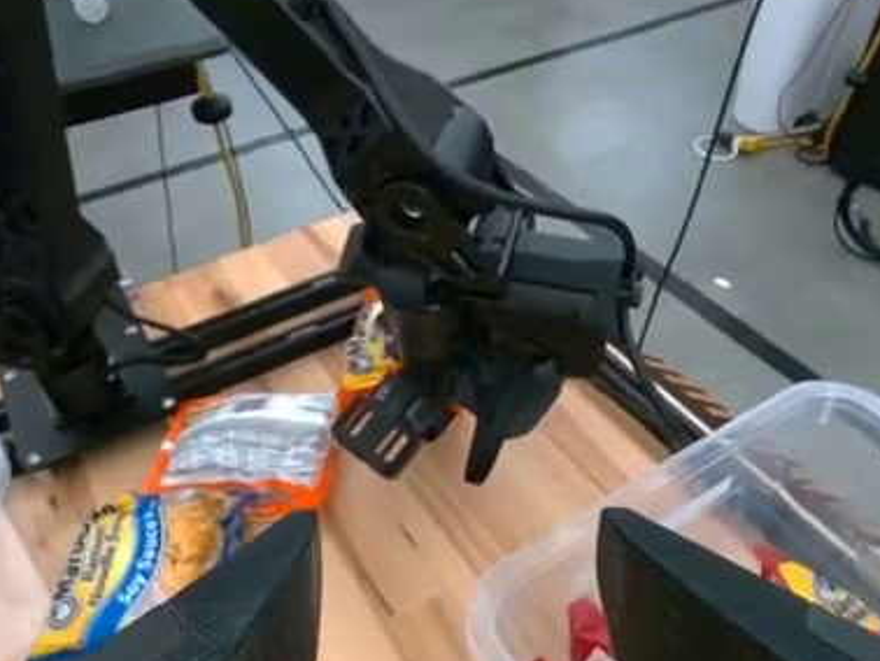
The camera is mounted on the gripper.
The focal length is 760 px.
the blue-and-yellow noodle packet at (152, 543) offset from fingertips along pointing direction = 31 cm
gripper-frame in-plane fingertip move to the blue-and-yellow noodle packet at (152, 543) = 16 cm left, then 19 cm down
